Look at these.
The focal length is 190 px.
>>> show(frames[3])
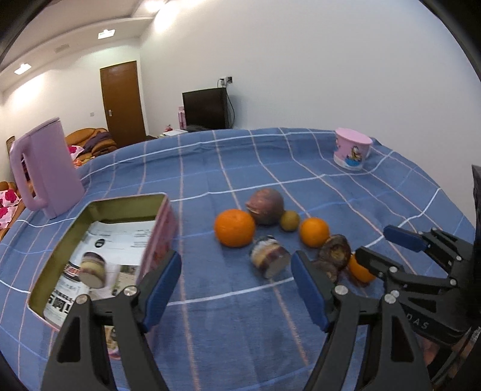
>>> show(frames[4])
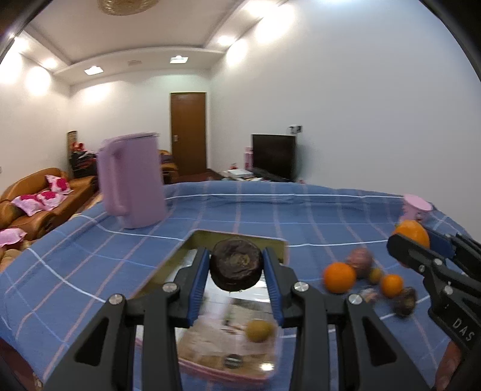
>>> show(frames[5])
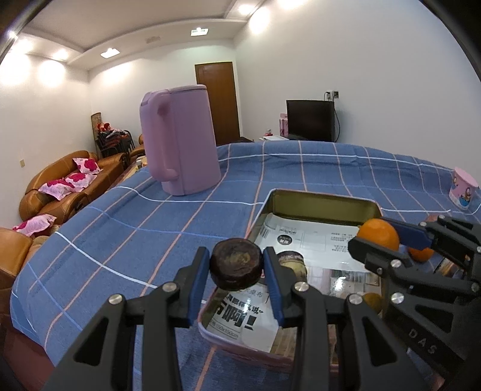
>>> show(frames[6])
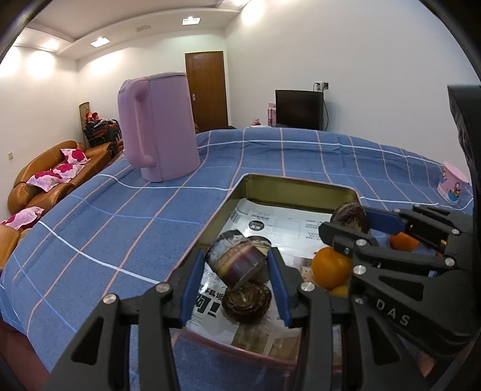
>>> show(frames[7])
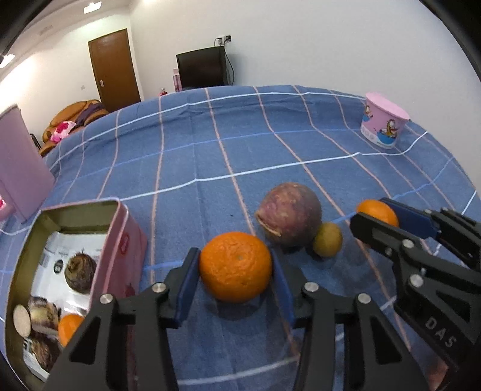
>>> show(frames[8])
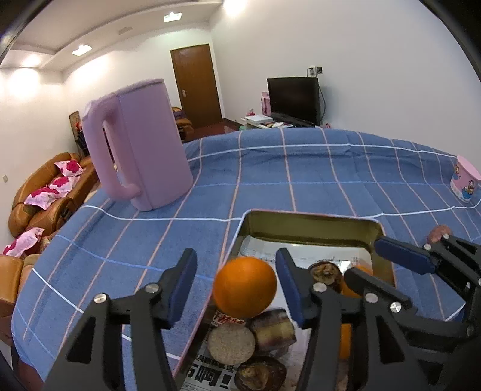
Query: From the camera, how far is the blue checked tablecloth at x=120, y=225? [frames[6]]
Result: 227mm or so.
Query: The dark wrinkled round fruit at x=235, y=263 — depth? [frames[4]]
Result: Around 112mm.
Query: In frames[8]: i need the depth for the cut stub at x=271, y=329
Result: That's 106mm.
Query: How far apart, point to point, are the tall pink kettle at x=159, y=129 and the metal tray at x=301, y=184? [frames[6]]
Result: Roughly 259mm.
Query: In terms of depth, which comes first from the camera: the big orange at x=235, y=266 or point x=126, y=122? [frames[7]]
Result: Should be the big orange at x=235, y=266.
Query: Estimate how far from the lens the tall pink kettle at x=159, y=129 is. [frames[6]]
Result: Close to 296mm.
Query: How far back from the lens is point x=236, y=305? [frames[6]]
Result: It's about 118mm away.
